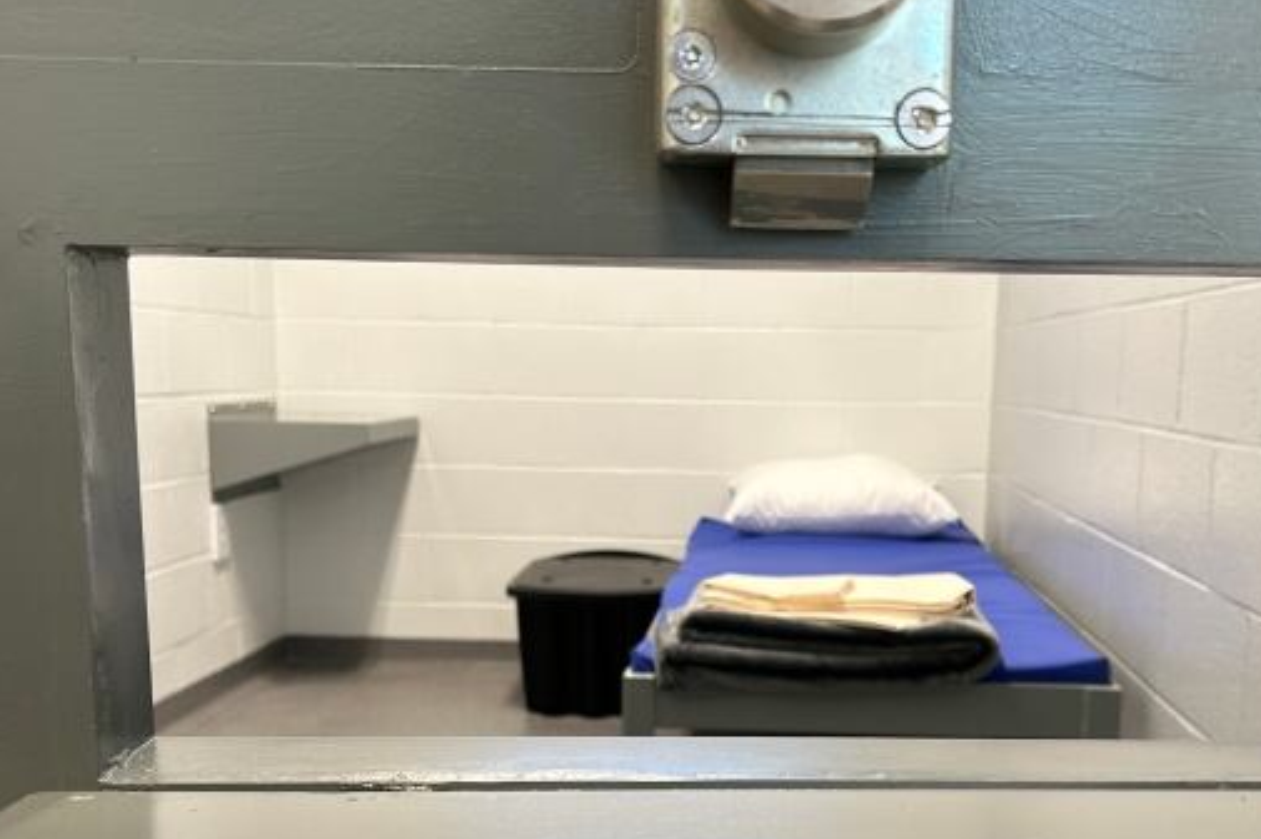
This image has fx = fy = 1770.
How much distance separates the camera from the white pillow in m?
4.25 m
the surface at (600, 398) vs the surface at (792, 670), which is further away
The surface at (600, 398)
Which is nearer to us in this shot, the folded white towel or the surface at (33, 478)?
The surface at (33, 478)
